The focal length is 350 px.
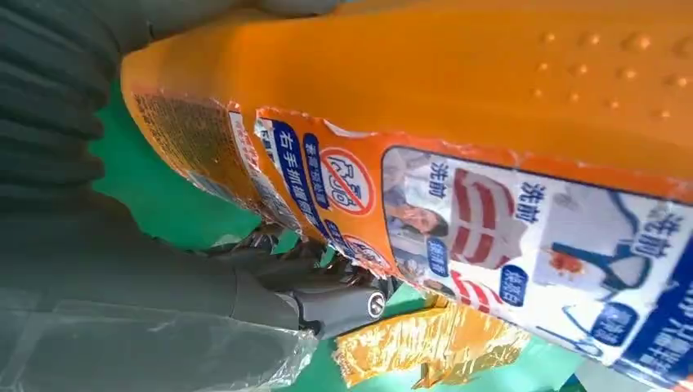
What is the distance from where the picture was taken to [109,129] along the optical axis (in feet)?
0.564

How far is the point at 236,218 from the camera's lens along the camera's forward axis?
0.757ft

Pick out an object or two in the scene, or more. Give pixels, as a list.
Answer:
- label [490,221]

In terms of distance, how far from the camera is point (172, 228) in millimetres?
217

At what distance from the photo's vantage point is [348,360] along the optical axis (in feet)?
1.280
